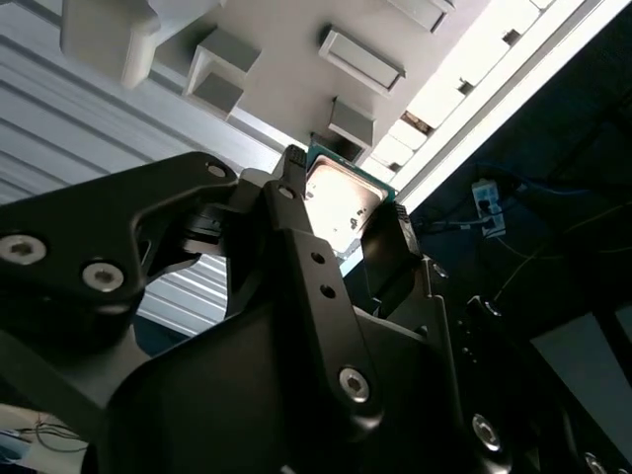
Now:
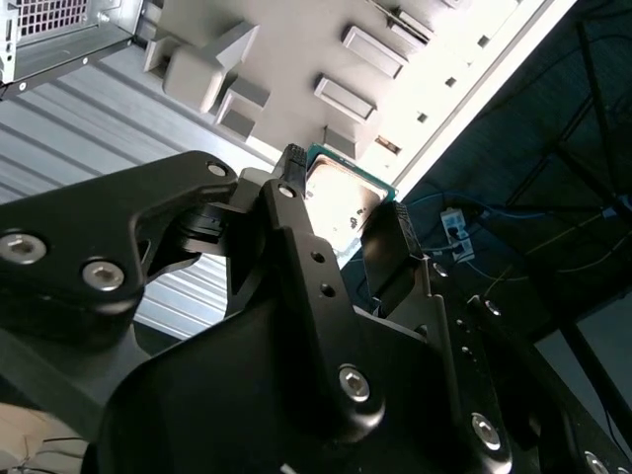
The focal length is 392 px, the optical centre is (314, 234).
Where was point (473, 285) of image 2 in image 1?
[502, 263]
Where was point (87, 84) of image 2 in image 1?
[27, 35]
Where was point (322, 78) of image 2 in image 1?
[330, 31]
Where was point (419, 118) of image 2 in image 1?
[461, 89]
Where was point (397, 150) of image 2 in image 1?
[429, 130]
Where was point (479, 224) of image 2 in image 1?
[514, 198]
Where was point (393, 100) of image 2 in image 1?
[428, 62]
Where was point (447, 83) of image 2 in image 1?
[506, 39]
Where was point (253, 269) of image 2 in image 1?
on the gripper
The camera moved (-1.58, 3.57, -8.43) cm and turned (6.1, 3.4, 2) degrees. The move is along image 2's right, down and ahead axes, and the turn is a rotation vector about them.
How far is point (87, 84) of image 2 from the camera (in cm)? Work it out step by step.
Match in image 1: (27, 35)
Lens distortion: small
With the camera's turn undone = (27, 35) rotated by (-6.1, -3.4, -2) degrees = (-2, 88)
Disparity in x = -2 - 87 = -89 px
Pixels from centre = -2 - 314 = -316 px
Depth = (focal length * move right - pixels from centre * move ahead) / disparity = (392 * (-1.58) - (-316) * (-8.43)) / (-89) = (-619.36 - 2663.88) / (-89) = -3283.24 / (-89) = 36.9 cm
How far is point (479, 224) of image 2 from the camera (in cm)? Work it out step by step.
Match in image 1: (514, 198)
Lens distortion: small
With the camera's turn undone = (514, 198) rotated by (-6.1, -3.4, -2) degrees = (484, 234)
Disparity in y = 234 - 224 = 10 px
Pixels from centre = 234 - 234 = 0 px
Depth = (focal length * move down - pixels from centre * move ahead) / disparity = (392 * 3.57 - 0 * (-8.43)) / 10 = (1399.44 - 0) / 10 = 1399.44 / 10 = 139.9 cm
